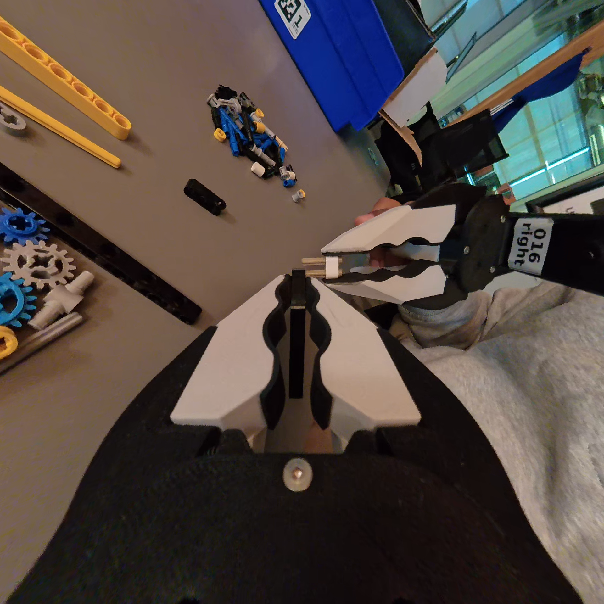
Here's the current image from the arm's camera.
camera to the spot at pixel (59, 22) distance pls
Measure in centimeters. No need to be exact. 12 centimetres
What's the camera depth reading for the thin black beam at (296, 343) (centimeters)? No need to be exact. 13 centimetres
From this vantage point, how far off is the spot at pixel (172, 234) (centimeters)? No need to be exact. 13 centimetres
Please report the distance between the lens and the grey table at (163, 228). Measure in centimeters. No need to be exact. 13 centimetres
How far back from the lens is the blue bin at (340, 55) (centimeters)? No need to be exact. 31 centimetres
